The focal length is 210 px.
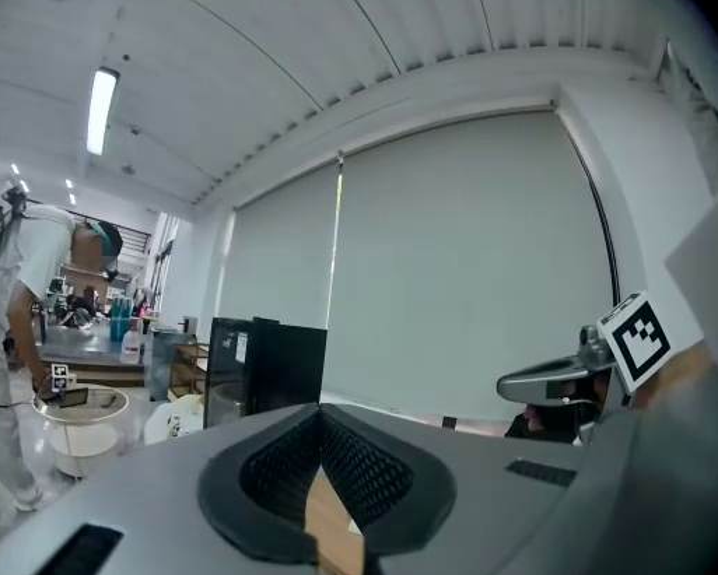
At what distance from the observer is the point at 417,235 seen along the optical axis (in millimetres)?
1295

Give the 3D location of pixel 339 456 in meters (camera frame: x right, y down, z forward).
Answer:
(-0.006, 0.079, 0.082)

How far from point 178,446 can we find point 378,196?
1.62m

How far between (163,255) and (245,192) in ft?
15.65

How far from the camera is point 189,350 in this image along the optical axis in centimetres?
182.3

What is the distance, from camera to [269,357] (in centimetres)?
64.5

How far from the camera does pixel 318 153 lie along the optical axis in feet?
5.76

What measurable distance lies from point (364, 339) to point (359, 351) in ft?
0.28

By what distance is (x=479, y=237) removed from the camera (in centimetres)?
113.7

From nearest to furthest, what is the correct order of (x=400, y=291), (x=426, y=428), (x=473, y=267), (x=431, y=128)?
(x=426, y=428), (x=473, y=267), (x=400, y=291), (x=431, y=128)

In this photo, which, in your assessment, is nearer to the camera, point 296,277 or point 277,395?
point 277,395

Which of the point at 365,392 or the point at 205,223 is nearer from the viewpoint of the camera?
the point at 365,392

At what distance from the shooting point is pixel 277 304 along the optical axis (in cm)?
171.3

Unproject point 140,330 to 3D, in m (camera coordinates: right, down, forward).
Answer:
(-3.187, 0.602, 2.086)

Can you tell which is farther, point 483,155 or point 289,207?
point 289,207

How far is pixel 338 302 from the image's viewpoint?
1.44 m

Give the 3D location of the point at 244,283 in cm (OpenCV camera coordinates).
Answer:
(-120.6, -5.8, 202.9)

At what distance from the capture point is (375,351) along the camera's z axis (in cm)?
124.3

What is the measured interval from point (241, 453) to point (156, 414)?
188.4 cm

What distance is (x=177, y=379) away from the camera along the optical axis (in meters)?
1.64

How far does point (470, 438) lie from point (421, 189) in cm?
150.5

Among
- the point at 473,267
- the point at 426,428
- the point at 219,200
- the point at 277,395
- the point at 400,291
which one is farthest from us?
the point at 219,200

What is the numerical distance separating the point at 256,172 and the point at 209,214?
3.930 ft
